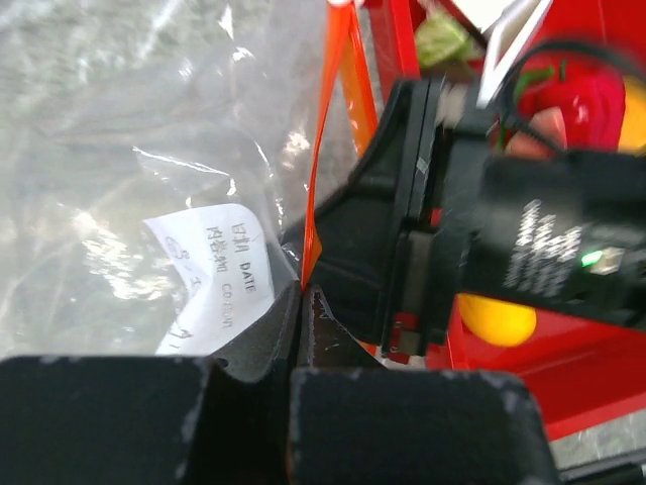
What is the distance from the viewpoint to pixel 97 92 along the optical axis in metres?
0.291

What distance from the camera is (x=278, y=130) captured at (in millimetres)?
323

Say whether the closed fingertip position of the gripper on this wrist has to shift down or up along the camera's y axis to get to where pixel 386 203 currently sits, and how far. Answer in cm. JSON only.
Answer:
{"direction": "up", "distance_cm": 3.4}

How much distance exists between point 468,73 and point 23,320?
0.372 metres

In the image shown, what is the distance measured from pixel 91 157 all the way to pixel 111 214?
4.5 centimetres

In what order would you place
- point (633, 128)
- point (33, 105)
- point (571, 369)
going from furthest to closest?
1. point (571, 369)
2. point (633, 128)
3. point (33, 105)

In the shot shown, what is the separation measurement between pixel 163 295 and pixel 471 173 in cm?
25.1

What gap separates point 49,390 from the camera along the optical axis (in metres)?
0.032

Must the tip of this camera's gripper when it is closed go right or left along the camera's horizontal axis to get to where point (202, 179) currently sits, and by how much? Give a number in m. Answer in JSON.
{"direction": "left", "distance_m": 0.087}

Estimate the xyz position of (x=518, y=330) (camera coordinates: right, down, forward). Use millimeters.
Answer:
(155, 67, 309)

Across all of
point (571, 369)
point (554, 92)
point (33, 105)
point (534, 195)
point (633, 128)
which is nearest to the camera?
point (534, 195)

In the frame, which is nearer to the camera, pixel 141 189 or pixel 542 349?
pixel 141 189

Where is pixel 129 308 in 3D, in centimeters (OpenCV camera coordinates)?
(-14.3, 4.7, 29.2)

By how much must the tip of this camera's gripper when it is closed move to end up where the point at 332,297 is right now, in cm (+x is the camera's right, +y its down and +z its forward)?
(1.1, 0.5, 1.9)

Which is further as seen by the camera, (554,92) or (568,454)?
(568,454)

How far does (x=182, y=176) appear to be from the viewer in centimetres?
30.4

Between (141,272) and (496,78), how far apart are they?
10.44 inches

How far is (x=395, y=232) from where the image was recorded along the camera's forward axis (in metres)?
0.144

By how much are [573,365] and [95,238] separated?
430 millimetres

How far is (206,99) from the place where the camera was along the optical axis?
1.017ft

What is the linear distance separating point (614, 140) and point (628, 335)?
0.203m

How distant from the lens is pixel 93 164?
0.289 meters

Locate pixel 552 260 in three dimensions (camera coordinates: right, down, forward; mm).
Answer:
(74, 5, 125)

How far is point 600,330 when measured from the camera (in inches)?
15.49

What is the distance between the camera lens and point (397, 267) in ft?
0.458

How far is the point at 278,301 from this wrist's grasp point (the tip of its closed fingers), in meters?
0.029
